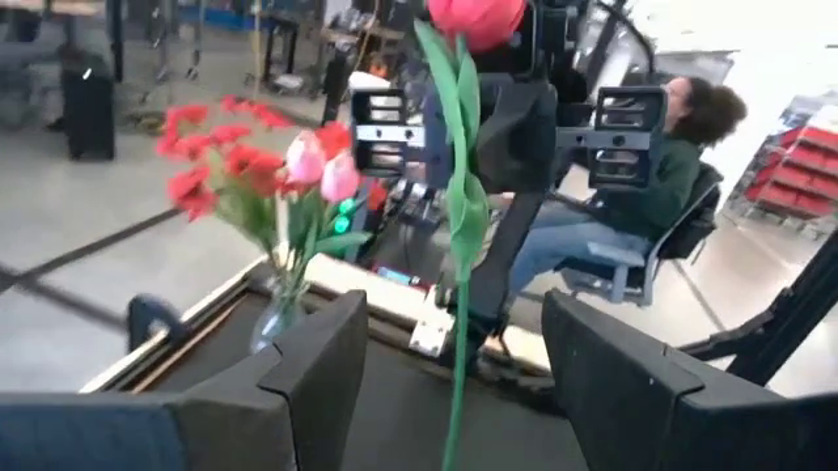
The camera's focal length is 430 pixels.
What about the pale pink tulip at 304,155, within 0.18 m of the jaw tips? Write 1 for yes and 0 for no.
0
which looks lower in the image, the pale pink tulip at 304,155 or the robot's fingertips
the robot's fingertips
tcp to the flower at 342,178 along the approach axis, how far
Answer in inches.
about 12 in
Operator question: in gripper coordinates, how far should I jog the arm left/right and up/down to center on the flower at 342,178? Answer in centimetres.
left by 9 cm, then down by 3 cm
